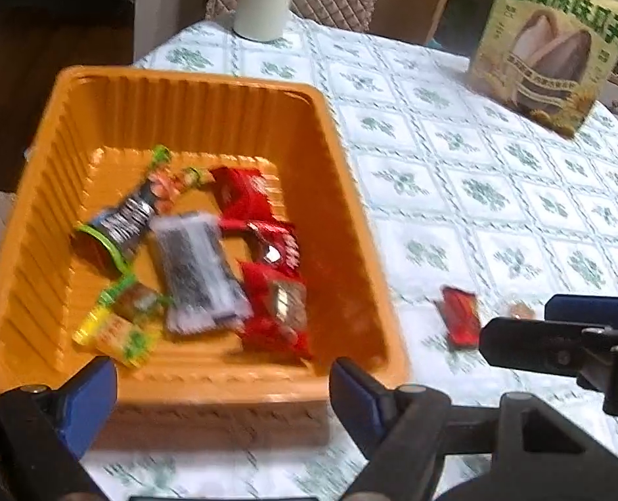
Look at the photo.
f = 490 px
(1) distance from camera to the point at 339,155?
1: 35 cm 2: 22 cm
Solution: 1
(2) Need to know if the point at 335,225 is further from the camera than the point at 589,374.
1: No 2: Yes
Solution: 2
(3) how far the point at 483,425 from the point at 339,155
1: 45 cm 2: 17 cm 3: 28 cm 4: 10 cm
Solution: 3
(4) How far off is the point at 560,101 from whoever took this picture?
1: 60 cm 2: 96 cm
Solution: 1
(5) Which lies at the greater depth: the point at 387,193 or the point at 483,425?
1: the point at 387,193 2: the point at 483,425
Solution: 1
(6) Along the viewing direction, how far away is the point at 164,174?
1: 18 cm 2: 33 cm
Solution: 2
